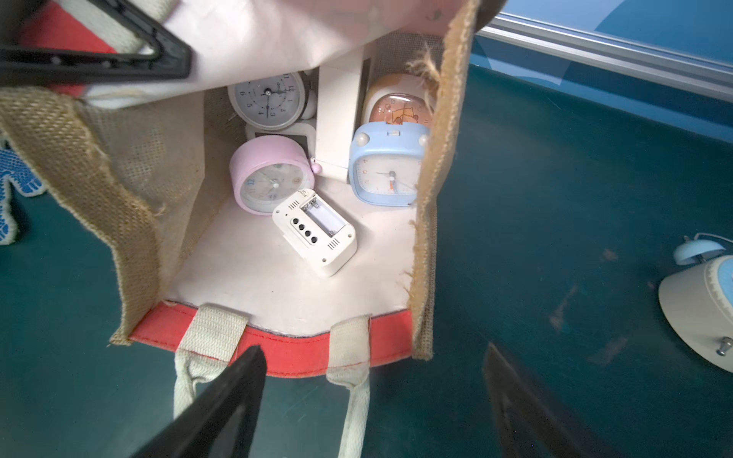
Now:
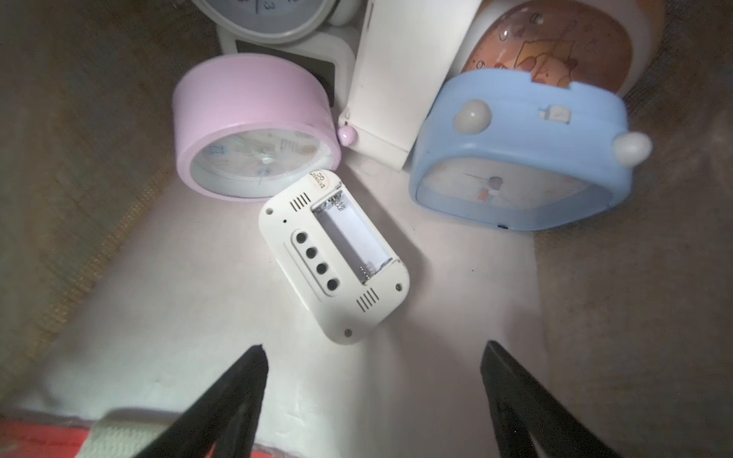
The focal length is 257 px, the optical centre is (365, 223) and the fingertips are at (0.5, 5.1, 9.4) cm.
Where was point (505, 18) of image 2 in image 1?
[379, 102]
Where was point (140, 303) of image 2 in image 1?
[216, 258]
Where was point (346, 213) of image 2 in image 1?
[319, 209]
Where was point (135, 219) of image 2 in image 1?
[207, 224]
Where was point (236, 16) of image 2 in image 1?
[257, 120]
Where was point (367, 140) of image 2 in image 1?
[326, 168]
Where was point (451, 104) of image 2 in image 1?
[356, 138]
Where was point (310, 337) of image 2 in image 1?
[306, 279]
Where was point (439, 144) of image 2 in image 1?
[353, 155]
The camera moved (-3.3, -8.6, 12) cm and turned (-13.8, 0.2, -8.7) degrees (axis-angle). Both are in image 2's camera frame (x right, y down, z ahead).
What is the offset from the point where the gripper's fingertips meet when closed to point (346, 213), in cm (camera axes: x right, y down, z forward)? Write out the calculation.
Match in image 1: (319, 209)
Lens distortion: small
With the camera's turn undone = (319, 209) rotated by (13.8, -0.2, 8.7) degrees = (324, 138)
Shift in y = 138 − 213 = -75 px
Pixels from centre = 138 − 223 = -85 px
Depth = (focal length × move down − pixels from centre × move ahead) ÷ shift = (257 × (-8.6) − (-85) × 12) ÷ (-75) = (-2210.2 − (-1020)) ÷ (-75) = -1190.2 ÷ (-75) = 15.9 cm
Right of the camera = (x − centre x) × depth ÷ focal length = (346 − 365) × 15.9 ÷ 257 = -1.2 cm
Down from the camera = (y − centre y) × depth ÷ focal length = (213 − 223) × 15.9 ÷ 257 = -0.6 cm
Offset = (right, down, depth) − fingertips = (-1.2, -0.6, 15.9) − (0.5, 5.1, 9.4) = (-1.7, -5.7, 6.5) cm
Would the fingertips close on that exact spot? no
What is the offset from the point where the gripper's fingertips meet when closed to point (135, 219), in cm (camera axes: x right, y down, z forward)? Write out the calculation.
Match in image 1: (207, 224)
Lens distortion: small
With the camera's turn undone = (207, 224) rotated by (13.8, -0.2, 8.7) degrees = (206, 136)
Shift in y = 136 − 219 = -83 px
Pixels from centre = 136 − 223 = -87 px
Depth = (focal length × move down − pixels from centre × move ahead) ÷ shift = (257 × (-8.6) − (-87) × 12) ÷ (-83) = (-2210.2 − (-1044)) ÷ (-83) = -1166.2 ÷ (-83) = 14.1 cm
Right of the camera = (x − centre x) × depth ÷ focal length = (135 − 365) × 14.1 ÷ 257 = -12.6 cm
Down from the camera = (y − centre y) × depth ÷ focal length = (219 − 223) × 14.1 ÷ 257 = -0.2 cm
Offset = (right, down, depth) − fingertips = (-12.6, -0.2, 14.1) − (0.5, 5.1, 9.4) = (-13.1, -5.3, 4.7) cm
Would the fingertips close on that exact spot? no
